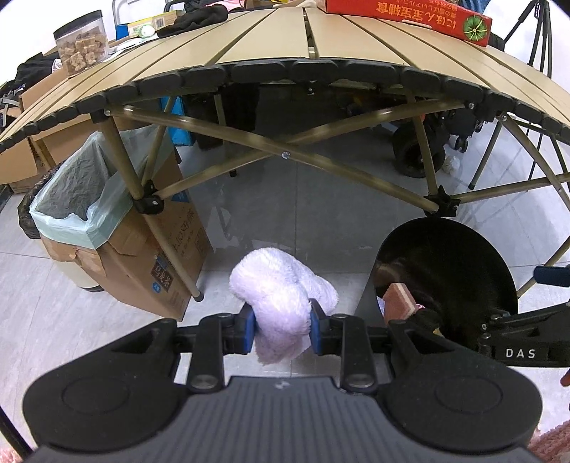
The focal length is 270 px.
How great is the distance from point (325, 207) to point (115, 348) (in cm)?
69.6

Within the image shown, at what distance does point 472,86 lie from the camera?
10.9cm

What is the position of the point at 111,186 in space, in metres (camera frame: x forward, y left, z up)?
(0.300, 0.232, 0.070)

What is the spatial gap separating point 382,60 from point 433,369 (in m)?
0.15

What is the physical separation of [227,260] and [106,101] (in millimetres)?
530

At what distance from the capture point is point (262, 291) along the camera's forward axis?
129mm

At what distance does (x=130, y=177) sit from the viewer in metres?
0.29

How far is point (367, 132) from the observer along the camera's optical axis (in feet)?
3.15

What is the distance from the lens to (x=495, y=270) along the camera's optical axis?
292mm

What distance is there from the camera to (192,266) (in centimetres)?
57.4

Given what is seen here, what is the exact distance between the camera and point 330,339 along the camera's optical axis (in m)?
0.09

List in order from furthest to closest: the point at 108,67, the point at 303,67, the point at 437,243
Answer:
the point at 437,243, the point at 108,67, the point at 303,67

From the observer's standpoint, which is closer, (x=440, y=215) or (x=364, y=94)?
(x=440, y=215)

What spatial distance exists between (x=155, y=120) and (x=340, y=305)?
0.49 m

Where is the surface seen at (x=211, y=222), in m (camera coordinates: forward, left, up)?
(0.719, 0.200, 0.045)

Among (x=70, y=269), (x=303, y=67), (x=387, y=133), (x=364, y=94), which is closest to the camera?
(x=303, y=67)

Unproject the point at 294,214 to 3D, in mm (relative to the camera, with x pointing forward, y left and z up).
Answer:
(722, -31, 66)

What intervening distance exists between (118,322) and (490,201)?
1199mm

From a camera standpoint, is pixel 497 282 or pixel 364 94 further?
pixel 364 94

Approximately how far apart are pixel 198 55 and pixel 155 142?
10.23 inches

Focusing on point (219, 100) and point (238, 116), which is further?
point (238, 116)

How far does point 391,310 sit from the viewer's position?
456mm

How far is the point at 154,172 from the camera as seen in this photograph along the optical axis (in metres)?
0.38
